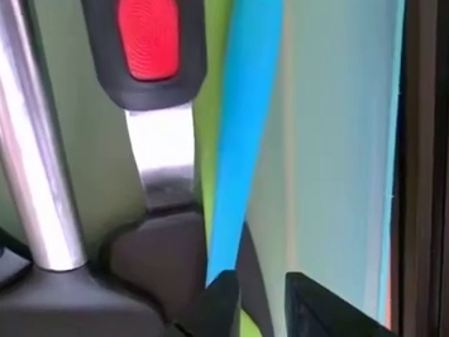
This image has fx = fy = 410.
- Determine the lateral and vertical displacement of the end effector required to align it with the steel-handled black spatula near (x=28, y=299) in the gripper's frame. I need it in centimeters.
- Left 8.5 cm; down 2.6 cm
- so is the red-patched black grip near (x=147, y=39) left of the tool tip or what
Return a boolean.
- True
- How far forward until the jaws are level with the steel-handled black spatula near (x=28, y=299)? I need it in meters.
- Approximately 0.037 m
